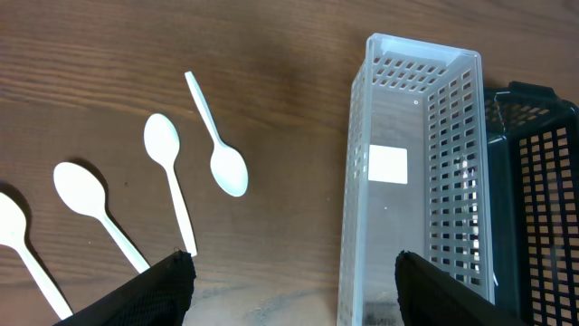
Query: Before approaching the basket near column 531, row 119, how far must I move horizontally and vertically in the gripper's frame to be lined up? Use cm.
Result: 29 centimeters to the right; 3 centimeters down
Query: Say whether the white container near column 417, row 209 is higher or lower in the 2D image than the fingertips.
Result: higher
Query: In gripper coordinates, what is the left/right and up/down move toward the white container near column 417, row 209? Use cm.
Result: 16 centimeters to the right; 14 centimeters down
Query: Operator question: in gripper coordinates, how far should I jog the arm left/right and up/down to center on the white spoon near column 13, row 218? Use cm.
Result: 28 centimeters to the left; 11 centimeters down
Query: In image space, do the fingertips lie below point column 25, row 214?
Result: yes
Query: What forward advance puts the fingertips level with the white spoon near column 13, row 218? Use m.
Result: 0.17 meters
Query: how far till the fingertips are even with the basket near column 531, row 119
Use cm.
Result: 27 centimeters
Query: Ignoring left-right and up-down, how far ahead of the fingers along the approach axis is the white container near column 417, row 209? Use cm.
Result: 23 centimeters
